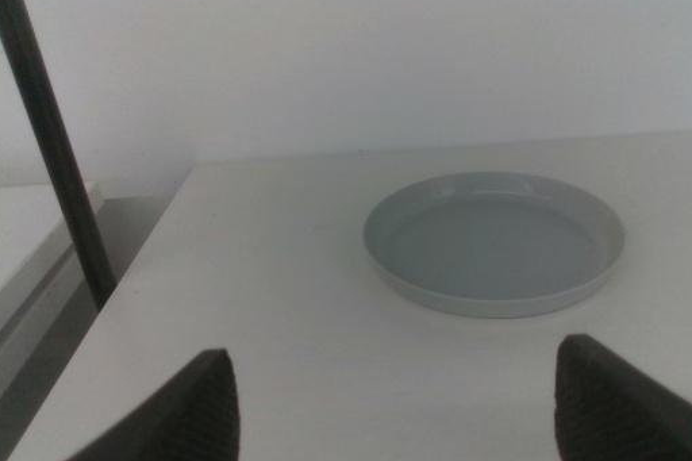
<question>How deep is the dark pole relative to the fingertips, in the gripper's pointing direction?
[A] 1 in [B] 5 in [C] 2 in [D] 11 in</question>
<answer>D</answer>
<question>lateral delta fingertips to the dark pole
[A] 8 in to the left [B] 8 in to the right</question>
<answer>A</answer>
